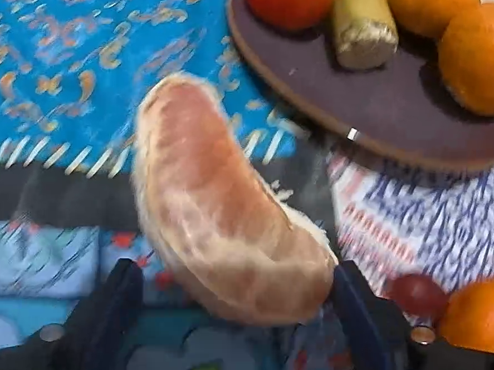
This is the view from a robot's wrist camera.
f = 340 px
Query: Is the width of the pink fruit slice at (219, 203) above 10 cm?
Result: Nope
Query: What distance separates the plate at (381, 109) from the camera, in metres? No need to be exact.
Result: 0.16 m
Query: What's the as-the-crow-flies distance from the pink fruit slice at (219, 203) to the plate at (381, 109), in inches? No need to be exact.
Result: 4 in
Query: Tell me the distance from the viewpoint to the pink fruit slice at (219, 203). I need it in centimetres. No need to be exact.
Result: 10 cm
